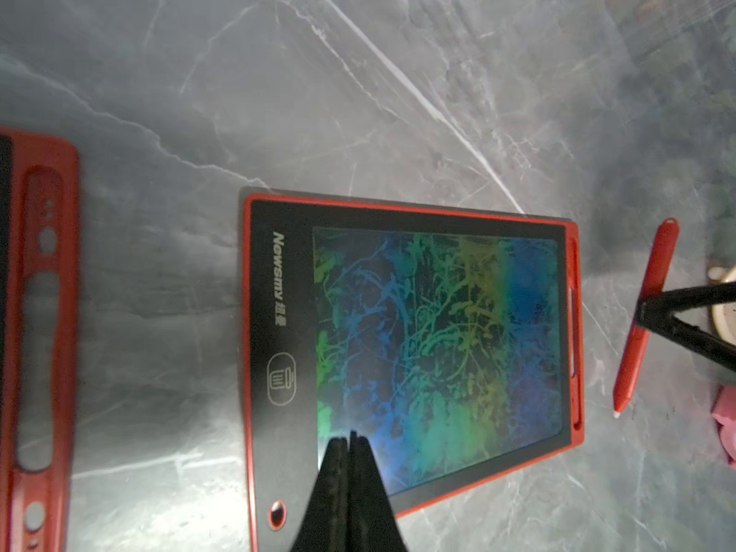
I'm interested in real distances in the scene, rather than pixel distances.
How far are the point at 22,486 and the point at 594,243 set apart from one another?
0.323 meters

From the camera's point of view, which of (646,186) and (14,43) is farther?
(646,186)

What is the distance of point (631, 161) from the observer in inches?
10.29

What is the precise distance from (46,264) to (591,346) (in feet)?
0.992

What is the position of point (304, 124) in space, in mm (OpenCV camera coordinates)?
(-29, -64, 139)

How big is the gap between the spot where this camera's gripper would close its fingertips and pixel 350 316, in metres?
0.059

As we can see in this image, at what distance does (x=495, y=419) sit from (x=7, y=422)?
0.686ft

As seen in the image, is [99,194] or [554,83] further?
[554,83]

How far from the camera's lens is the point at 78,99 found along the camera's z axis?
0.104 metres

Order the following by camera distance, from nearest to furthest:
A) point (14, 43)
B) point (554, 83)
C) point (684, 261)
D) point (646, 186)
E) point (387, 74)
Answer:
point (14, 43) → point (387, 74) → point (554, 83) → point (646, 186) → point (684, 261)

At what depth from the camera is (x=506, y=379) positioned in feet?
0.610

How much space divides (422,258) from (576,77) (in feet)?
0.627

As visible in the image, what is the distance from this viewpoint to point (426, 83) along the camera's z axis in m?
0.170

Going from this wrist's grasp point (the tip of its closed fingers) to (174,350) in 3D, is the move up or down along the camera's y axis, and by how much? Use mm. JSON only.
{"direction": "up", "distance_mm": 24}

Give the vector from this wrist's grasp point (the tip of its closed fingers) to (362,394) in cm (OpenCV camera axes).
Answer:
(0.0, 0.2, 5.0)

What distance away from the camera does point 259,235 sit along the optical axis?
0.127 m

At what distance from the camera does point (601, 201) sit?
0.239 m

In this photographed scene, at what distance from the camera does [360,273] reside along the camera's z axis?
14.8 centimetres

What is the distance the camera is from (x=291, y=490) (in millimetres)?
130

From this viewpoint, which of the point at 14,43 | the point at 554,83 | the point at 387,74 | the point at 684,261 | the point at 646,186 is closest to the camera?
the point at 14,43

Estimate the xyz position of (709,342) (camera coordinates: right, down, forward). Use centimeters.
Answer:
(18.5, 3.3, 17.2)

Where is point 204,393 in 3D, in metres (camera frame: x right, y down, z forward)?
(-0.064, 0.043, 0.119)

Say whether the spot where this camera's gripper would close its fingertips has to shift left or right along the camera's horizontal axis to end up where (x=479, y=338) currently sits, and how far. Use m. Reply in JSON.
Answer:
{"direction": "right", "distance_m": 0.066}

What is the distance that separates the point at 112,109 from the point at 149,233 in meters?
0.043

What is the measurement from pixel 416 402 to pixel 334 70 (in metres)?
0.158

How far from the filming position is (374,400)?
0.148 meters

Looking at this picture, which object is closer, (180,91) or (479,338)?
(180,91)
